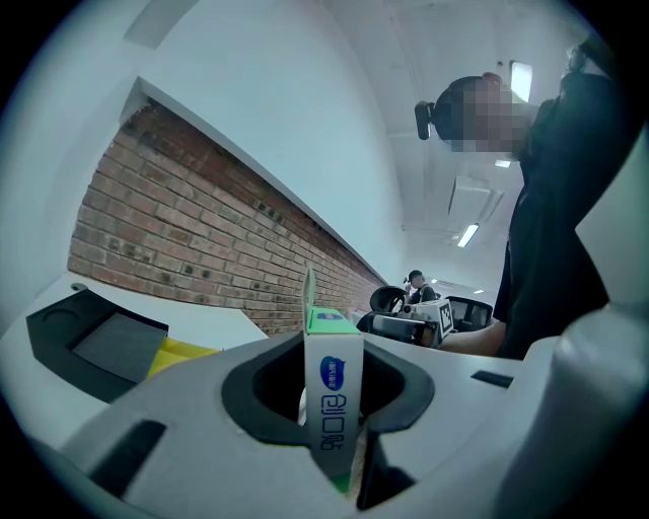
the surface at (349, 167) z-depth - 111cm
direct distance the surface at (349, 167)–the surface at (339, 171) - 17cm
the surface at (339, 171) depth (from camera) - 102cm
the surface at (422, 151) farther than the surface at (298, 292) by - 63cm
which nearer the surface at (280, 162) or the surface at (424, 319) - the surface at (424, 319)
